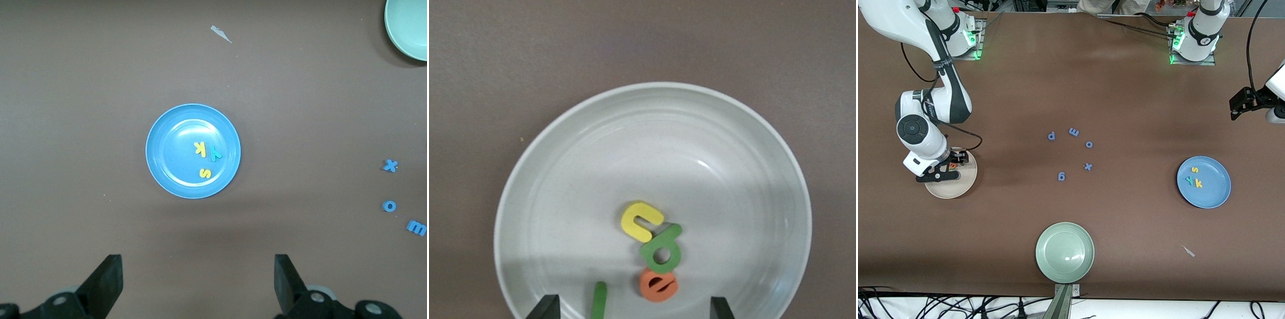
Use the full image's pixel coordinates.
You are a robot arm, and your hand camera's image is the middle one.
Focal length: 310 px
<question>Need to align with the beige plate located at column 729, row 169: what's my horizontal and vertical correction?</question>
<answer>right: 2.3 inches, up: 2.8 inches</answer>
<question>Please report the distance between the lens and the beige plate located at column 729, row 169.</question>
<answer>8.3 inches</answer>
